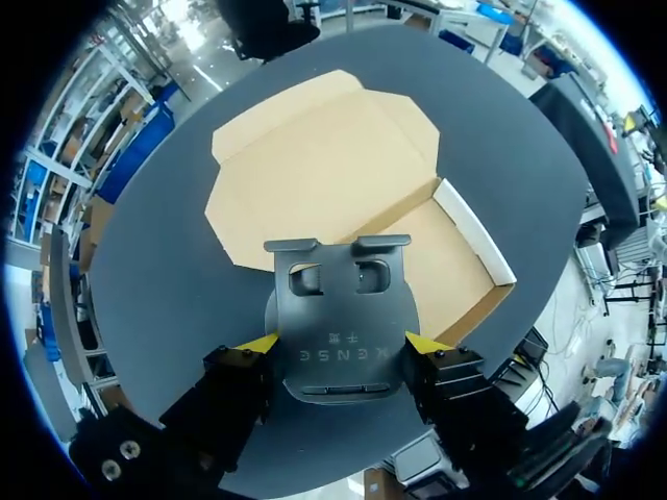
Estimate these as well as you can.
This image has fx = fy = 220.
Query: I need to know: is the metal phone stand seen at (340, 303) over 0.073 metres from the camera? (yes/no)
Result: Yes
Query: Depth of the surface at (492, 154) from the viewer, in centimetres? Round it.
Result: Roughly 26 centimetres
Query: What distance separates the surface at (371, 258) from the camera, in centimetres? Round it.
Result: Roughly 10 centimetres
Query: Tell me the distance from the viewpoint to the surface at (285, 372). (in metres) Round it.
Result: Roughly 0.10 metres
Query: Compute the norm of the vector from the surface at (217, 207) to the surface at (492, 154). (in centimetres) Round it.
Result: Roughly 39 centimetres
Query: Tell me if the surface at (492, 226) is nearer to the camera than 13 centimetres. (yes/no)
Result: No
